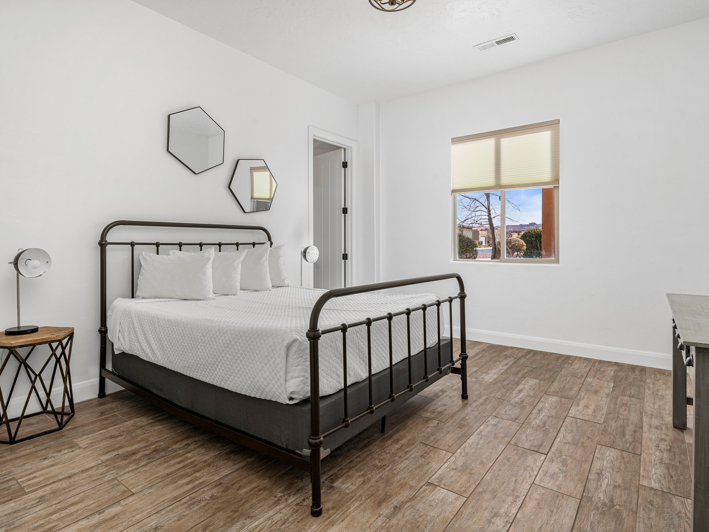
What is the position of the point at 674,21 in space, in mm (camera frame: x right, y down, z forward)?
(2439, -1860, 2995)

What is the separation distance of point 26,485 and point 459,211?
3970mm

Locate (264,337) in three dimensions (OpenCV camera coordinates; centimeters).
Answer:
(-38, 30, 170)

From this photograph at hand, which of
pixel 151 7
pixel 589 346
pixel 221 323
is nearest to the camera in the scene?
pixel 221 323

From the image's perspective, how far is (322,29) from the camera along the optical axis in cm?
317

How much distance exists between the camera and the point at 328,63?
3773mm

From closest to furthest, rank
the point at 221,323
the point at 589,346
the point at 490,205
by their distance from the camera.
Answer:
the point at 221,323 < the point at 589,346 < the point at 490,205

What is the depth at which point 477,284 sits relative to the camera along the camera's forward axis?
13.6 feet

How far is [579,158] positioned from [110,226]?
3.78 metres

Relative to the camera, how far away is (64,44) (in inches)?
100

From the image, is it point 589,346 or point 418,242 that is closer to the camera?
point 589,346

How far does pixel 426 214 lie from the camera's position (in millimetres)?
4482

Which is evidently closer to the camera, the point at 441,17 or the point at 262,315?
the point at 262,315

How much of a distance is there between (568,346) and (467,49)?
2.79 m

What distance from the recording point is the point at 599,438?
2.06 meters

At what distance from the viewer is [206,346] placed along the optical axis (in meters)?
1.94

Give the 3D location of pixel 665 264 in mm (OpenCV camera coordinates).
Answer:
(2493, -16, 3154)

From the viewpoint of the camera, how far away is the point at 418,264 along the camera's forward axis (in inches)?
180

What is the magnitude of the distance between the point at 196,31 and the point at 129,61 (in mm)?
673

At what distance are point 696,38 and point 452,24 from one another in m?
1.85

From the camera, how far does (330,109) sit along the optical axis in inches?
179

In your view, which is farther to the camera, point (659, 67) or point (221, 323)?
point (659, 67)

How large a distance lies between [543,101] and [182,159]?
3.22m
